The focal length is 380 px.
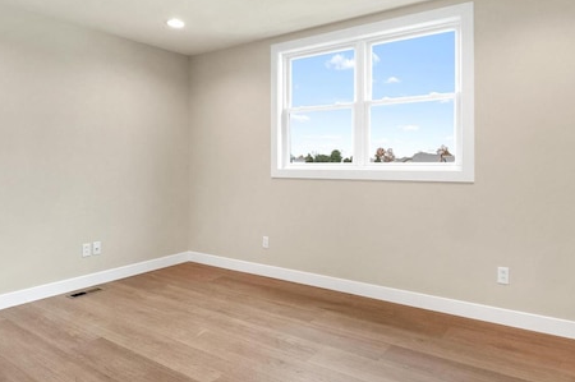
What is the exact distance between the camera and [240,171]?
4.37 meters

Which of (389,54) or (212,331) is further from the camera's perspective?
(389,54)

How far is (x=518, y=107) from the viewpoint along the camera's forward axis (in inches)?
105

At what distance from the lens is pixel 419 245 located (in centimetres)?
316

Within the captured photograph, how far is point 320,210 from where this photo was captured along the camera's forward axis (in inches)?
148

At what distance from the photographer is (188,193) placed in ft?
16.1

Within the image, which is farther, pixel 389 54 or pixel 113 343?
pixel 389 54

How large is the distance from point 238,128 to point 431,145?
7.19 feet

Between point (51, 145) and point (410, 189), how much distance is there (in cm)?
330

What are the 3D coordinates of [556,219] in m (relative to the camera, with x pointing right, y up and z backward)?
(1.89, -0.20, -2.55)

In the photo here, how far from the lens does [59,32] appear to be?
361 cm

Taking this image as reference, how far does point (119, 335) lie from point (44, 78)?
95.0 inches

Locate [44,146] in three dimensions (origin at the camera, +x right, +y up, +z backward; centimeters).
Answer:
(-222, 42, -358)

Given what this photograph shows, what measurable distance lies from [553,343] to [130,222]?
4.01 m

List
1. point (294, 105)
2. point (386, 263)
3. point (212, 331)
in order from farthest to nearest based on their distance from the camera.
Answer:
point (294, 105) → point (386, 263) → point (212, 331)

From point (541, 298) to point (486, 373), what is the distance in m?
0.88

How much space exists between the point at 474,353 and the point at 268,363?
1300mm

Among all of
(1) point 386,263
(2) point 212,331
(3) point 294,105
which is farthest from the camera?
(3) point 294,105

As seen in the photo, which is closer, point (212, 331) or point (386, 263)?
point (212, 331)

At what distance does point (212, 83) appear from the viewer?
457cm

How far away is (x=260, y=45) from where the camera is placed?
411 cm

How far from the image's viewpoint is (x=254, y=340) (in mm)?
2668

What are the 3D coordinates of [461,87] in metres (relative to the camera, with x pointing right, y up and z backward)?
(1.40, 0.83, -2.90)
